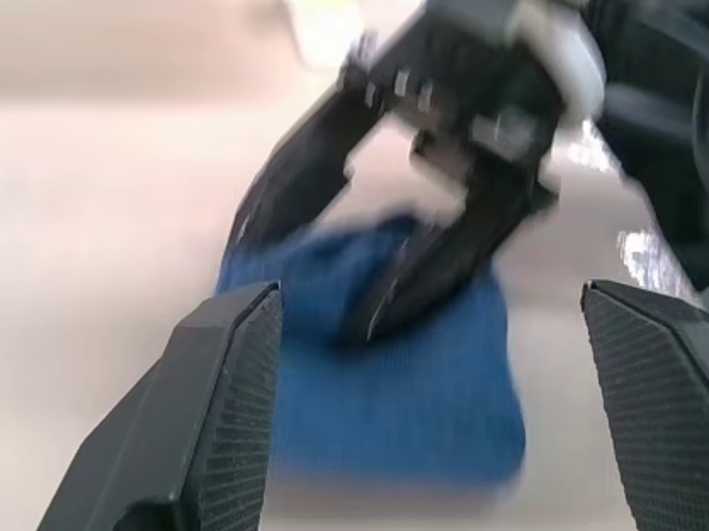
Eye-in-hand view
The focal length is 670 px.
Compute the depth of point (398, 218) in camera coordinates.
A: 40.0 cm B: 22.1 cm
B
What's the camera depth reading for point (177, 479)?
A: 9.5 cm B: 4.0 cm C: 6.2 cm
C
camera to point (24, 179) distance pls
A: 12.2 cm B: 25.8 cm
B
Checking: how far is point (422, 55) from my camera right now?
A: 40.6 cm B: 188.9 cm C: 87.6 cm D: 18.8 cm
D
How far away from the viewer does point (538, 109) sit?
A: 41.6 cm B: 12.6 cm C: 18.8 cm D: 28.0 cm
C
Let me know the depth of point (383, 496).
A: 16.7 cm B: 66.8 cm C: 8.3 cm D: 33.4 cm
A
